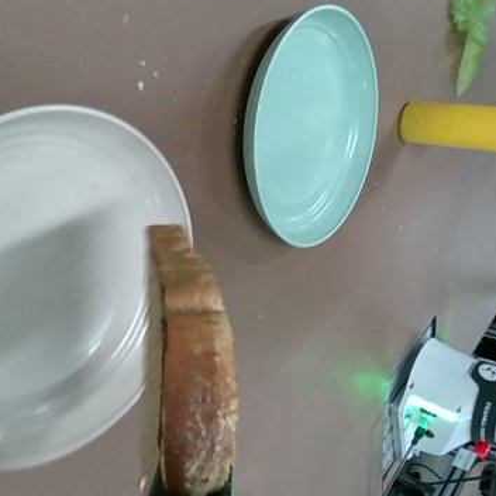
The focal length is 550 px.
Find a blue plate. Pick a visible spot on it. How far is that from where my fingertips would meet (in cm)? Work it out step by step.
Where the fingertips would meet: at (194, 483), depth ≈ 16.4 cm
Blue plate: at (313, 97), depth ≈ 49.1 cm
Forward = object depth - fingertip depth = 49.1 - 16.4 = 32.7 cm
Right of the fingertips ≈ 8.7 cm
Down from the fingertips ≈ -22.3 cm
Distance = sqrt(forward^2 + right^2 + down^2) = sqrt(32.7^2 + 8.7^2 + (-22.3)^2) = 40.5 cm
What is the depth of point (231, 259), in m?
0.465
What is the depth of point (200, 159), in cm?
40.6
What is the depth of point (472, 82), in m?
0.852
